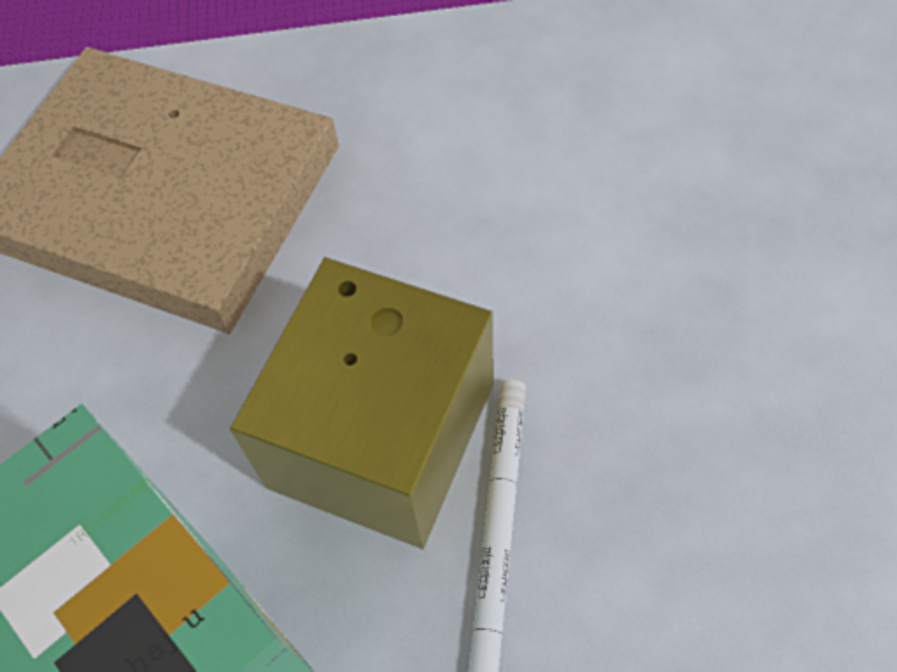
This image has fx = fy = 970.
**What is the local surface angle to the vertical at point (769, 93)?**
90 deg

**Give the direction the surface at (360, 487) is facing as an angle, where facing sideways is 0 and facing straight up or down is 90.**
0 deg

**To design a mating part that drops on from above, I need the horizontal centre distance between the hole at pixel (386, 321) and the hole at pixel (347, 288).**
0.019 m

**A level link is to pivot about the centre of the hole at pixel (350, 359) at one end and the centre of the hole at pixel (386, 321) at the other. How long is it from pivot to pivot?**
0.018 m

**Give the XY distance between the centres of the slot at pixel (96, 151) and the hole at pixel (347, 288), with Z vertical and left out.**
0.148 m

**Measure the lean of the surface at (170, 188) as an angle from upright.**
90 deg

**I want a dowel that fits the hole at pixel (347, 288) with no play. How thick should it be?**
0.006 m

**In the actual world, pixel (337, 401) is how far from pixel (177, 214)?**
0.131 m

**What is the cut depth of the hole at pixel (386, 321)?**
0.003 m

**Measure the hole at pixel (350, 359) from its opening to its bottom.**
0.007 m

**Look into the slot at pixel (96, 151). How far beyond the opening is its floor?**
0.004 m

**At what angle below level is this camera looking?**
61 deg

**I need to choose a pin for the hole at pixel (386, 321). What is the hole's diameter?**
0.011 m

